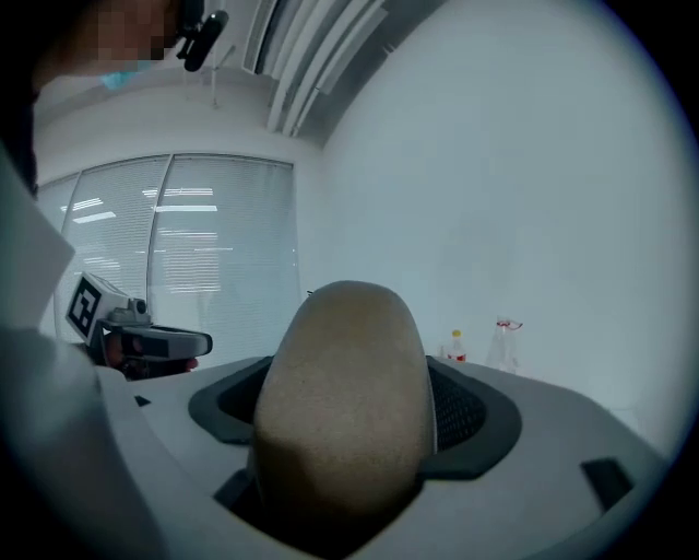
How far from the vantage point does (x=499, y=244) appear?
382mm

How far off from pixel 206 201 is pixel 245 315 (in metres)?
0.89

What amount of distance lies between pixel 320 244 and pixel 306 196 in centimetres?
46.0

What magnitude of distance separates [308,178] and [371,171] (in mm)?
786

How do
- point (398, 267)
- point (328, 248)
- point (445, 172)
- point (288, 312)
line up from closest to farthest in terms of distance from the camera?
point (445, 172) < point (398, 267) < point (288, 312) < point (328, 248)

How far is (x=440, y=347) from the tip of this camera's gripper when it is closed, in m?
0.60

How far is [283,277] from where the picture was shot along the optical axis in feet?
3.88

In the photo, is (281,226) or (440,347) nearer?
(440,347)

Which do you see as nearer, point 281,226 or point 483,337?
point 483,337

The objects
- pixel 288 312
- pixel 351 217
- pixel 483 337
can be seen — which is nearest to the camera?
pixel 483 337

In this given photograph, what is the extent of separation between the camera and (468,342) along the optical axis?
46.5 centimetres

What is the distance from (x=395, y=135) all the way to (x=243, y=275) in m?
1.26

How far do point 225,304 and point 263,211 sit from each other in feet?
2.44

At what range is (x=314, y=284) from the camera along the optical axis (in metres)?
1.28

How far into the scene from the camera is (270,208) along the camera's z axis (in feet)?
3.90

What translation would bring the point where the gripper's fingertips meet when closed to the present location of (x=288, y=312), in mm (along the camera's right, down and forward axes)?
(-435, 203, 1062)

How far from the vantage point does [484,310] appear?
16.78 inches

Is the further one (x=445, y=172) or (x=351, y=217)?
(x=351, y=217)

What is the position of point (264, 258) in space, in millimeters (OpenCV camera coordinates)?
(-612, -139, 1129)

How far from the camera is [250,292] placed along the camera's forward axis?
41.33 inches

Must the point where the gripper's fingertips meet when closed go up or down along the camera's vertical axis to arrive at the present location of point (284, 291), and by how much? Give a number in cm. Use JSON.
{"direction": "down", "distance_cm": 4.9}

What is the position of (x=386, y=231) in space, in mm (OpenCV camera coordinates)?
(186, -230, 793)

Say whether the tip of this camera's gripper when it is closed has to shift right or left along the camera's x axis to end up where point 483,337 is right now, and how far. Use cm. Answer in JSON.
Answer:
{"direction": "right", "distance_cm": 43.5}

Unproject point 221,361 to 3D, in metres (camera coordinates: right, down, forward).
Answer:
(-0.849, 0.558, 0.870)

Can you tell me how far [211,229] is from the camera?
3.116 ft

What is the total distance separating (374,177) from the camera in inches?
33.31

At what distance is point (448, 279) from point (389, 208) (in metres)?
0.44
